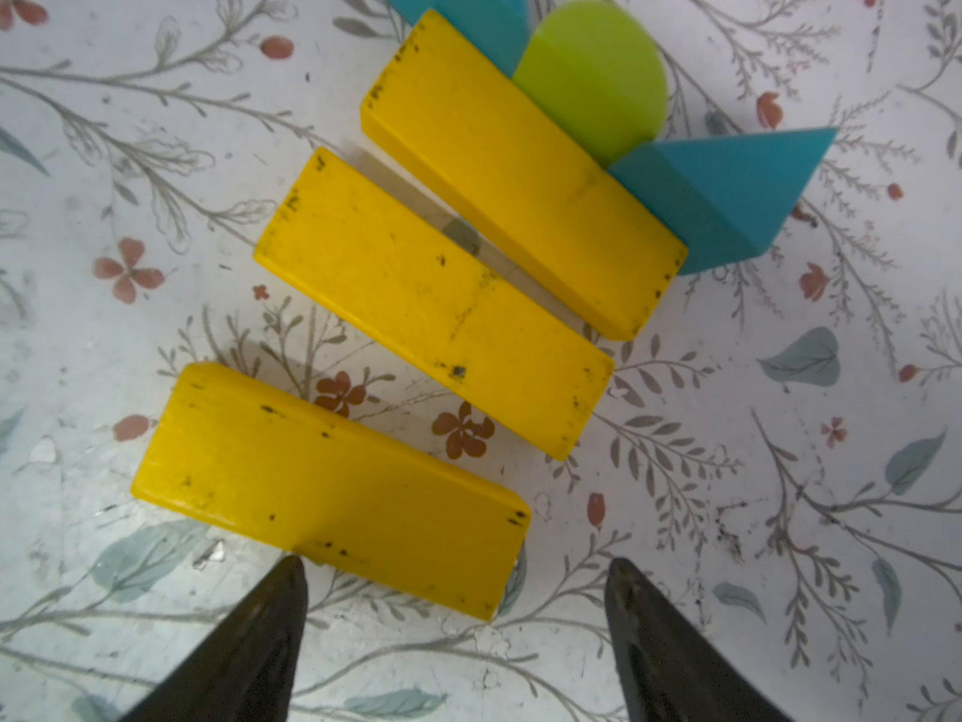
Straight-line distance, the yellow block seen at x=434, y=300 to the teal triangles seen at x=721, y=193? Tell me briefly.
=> Somewhere around 7.4 centimeters.
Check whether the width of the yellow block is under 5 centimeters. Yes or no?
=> yes
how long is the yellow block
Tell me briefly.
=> That's around 9.0 centimeters.
